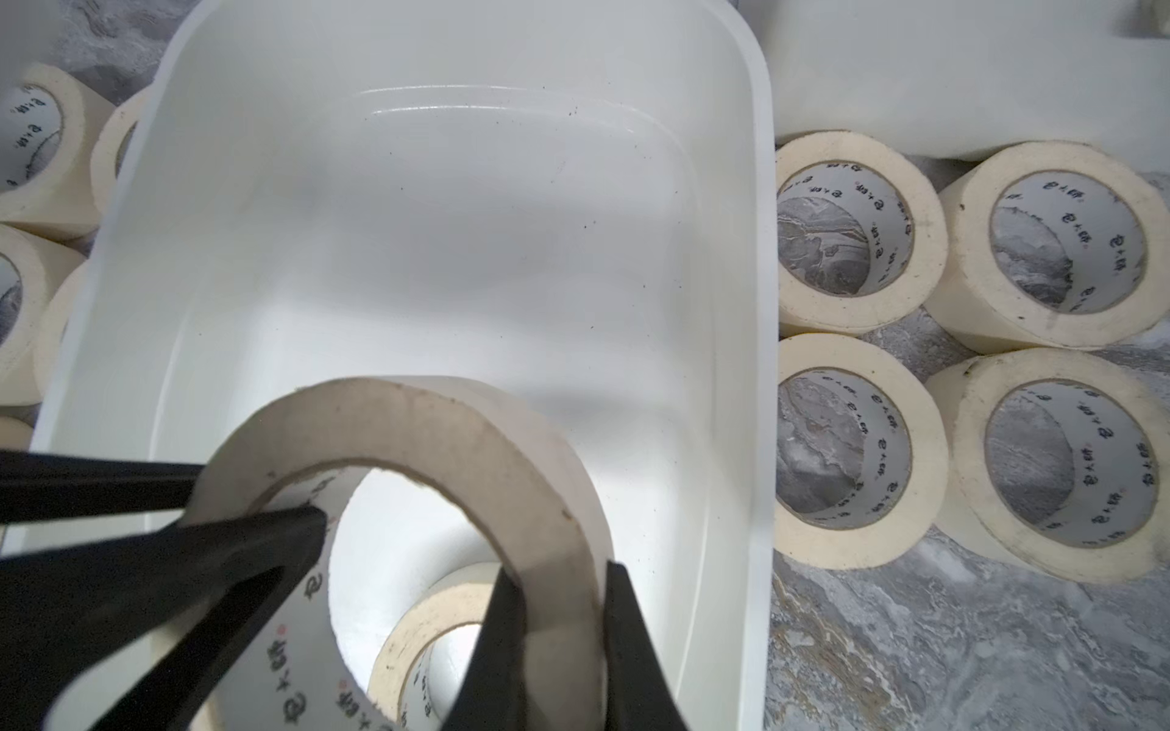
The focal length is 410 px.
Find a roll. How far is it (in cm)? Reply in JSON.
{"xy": [859, 211], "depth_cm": 27.2}
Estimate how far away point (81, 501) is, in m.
0.09
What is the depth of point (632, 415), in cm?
26.4
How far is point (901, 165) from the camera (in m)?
0.25
